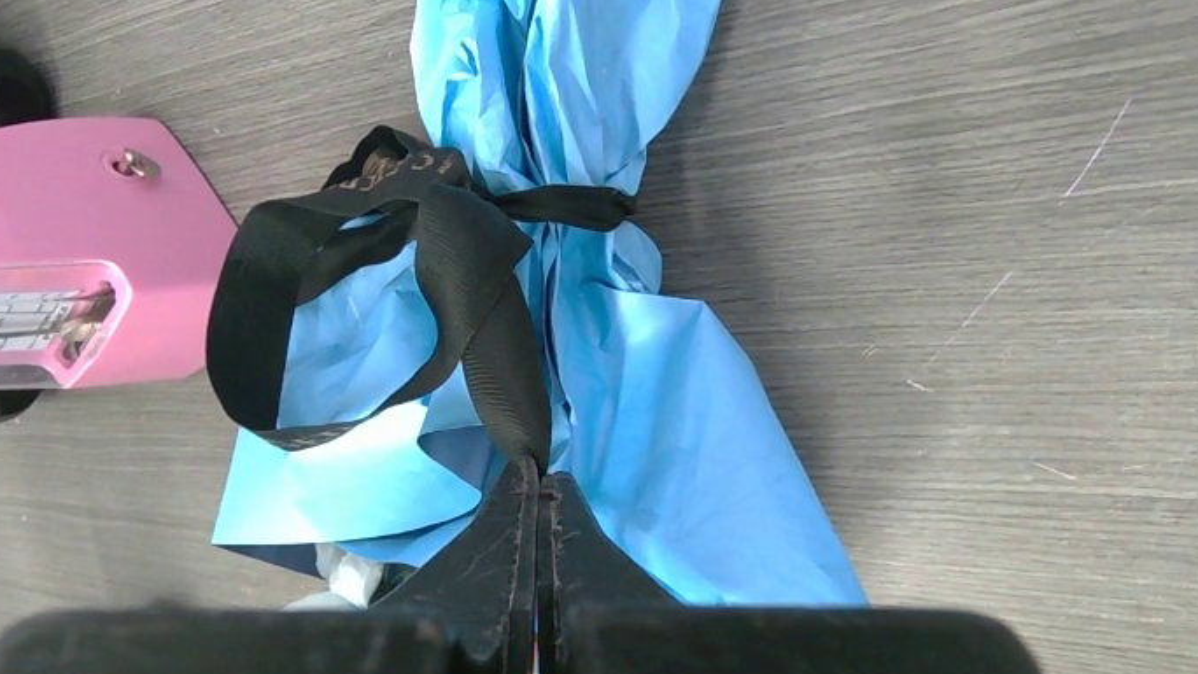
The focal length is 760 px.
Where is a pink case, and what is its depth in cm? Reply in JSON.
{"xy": [62, 207], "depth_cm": 30.5}
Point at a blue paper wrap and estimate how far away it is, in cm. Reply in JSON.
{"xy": [557, 55], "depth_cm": 18.8}
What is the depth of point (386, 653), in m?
0.034
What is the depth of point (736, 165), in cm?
25.5
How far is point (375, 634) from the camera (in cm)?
3.4
